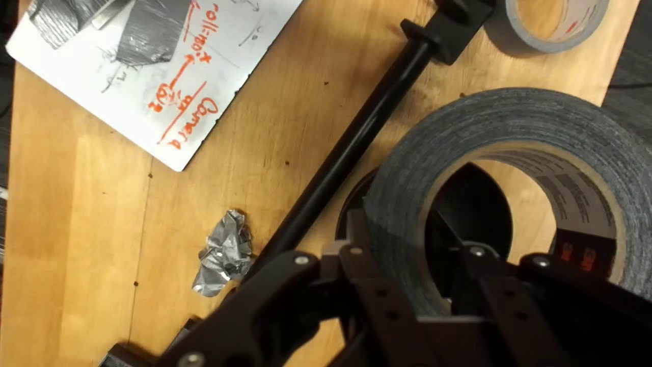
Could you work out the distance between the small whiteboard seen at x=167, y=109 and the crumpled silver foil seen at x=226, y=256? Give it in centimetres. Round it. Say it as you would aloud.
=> sixteen centimetres
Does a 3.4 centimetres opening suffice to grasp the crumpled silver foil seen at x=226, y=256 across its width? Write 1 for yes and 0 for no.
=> 0
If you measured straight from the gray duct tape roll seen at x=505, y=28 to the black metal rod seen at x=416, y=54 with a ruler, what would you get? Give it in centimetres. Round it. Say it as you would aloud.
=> nine centimetres
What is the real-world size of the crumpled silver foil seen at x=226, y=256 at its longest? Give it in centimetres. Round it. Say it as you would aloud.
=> nine centimetres
